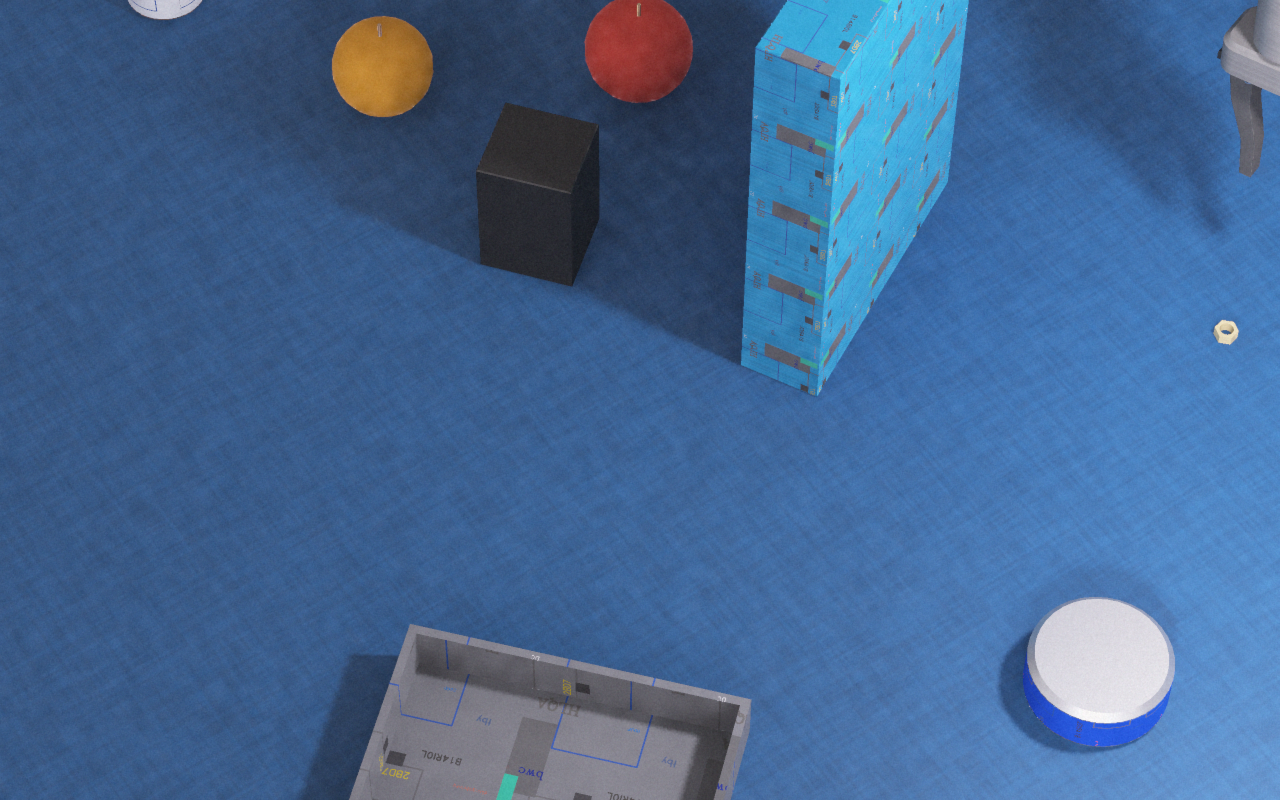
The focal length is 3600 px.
I'd like to know the distance between pixel 820,289 and the can near 1098,671. [metres]
-> 0.3 m.
Let me know the depth of the box near 538,194.
a: 2.2 m
b: 7.6 m
c: 4.1 m
-> a
Tell me the distance between the nut near 1228,327 and the box near 538,194.
a: 0.4 m
b: 0.8 m
c: 1.3 m
d: 2.2 m
-> a
Checking: how far is pixel 933,331 from my camera right now?
a: 0.8 m
b: 2.2 m
c: 1.3 m
d: 3.9 m
-> b
So how far away from us is the can near 1098,671 in this picture?
a: 3.6 m
b: 1.2 m
c: 2.1 m
-> c
